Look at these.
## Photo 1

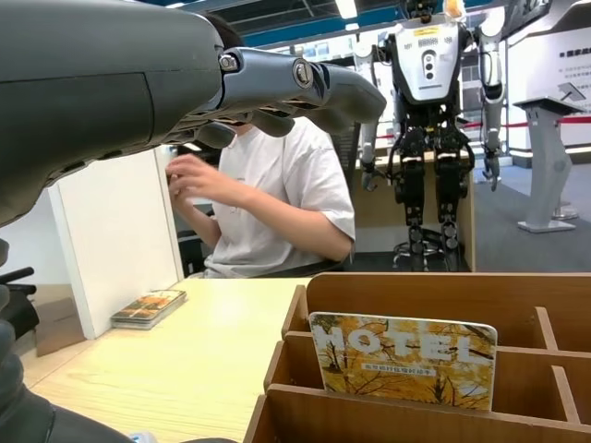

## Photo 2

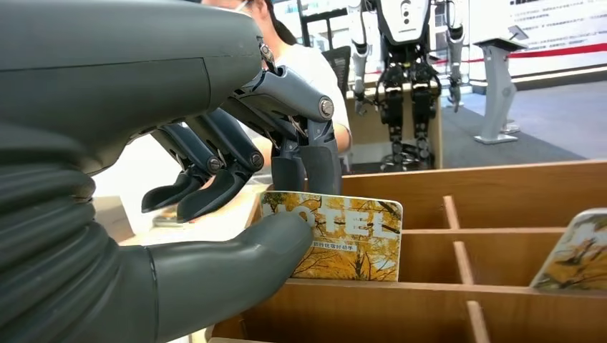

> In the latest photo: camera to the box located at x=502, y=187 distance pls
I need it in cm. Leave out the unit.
14.7
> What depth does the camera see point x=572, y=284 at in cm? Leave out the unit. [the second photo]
10.5
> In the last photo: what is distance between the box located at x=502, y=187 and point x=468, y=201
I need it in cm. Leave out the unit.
1.6
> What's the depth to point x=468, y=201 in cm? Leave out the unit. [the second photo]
15.4
